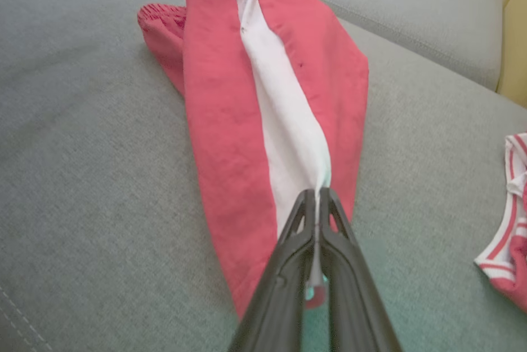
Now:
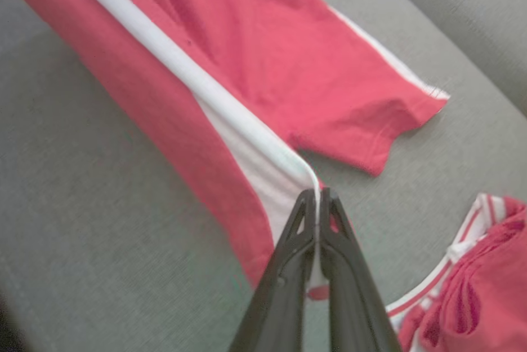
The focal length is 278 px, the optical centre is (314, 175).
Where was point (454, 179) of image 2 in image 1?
[477, 134]
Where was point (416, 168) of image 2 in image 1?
[443, 131]
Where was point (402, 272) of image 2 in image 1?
[480, 215]
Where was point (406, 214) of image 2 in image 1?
[456, 167]
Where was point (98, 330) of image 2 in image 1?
out of view
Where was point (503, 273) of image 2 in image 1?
out of view
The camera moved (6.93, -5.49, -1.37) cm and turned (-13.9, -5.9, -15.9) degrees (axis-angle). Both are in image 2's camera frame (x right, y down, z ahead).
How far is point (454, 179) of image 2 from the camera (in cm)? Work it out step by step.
In image 1: (477, 134)
Lens distortion: small
Without the rotation = (477, 134) rotated by (13.9, 5.9, 15.9) degrees = (543, 114)
Shift in x = 543 − 454 = 89 px
Pixels from centre = 543 − 314 = 229 px
Depth = (focal length × move right − pixels from centre × move ahead) / shift = (278 × 6.93 − 229 × (-1.37)) / 89 = (1926.54 − (-313.73)) / 89 = 2240.27 / 89 = 25.2 cm
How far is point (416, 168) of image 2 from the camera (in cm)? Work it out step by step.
In image 1: (443, 131)
Lens distortion: small
Without the rotation = (443, 131) rotated by (13.9, 5.9, 15.9) degrees = (506, 101)
Shift in x = 506 − 416 = 90 px
Pixels from centre = 506 − 314 = 192 px
Depth = (focal length × move right − pixels from centre × move ahead) / shift = (278 × 6.93 − 192 × (-1.37)) / 90 = (1926.54 − (-263.04)) / 90 = 2189.58 / 90 = 24.3 cm
